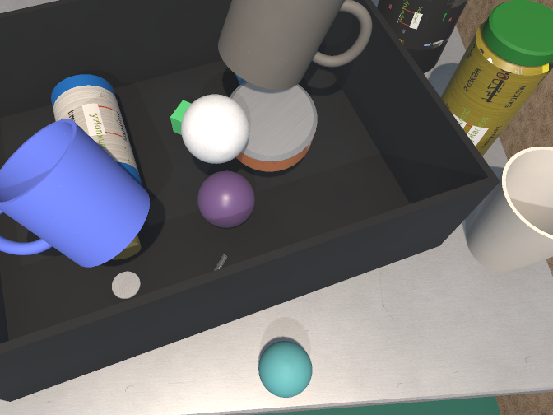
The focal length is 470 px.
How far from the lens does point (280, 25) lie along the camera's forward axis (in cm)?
36.1

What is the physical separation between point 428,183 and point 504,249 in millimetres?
84

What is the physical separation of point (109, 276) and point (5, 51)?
0.234 meters

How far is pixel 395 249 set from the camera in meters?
0.404

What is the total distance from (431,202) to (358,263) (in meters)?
0.089

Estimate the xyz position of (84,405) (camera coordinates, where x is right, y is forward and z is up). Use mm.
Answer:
(-155, 370, -160)

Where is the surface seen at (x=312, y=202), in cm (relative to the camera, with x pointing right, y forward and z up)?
(3.5, 46.7, 0.5)

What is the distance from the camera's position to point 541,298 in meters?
0.438

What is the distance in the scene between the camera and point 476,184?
347 millimetres

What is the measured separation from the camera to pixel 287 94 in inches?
16.77

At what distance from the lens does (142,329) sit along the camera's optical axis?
0.335 metres

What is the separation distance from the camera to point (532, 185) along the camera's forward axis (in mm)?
428

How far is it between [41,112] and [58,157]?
0.597 feet

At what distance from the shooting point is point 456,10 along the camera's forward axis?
483mm

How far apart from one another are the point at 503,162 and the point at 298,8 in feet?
0.951

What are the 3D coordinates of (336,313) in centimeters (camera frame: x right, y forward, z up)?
(5.3, 41.9, -9.4)

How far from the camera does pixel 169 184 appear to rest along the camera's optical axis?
0.466 m

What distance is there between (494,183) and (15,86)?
45.4cm
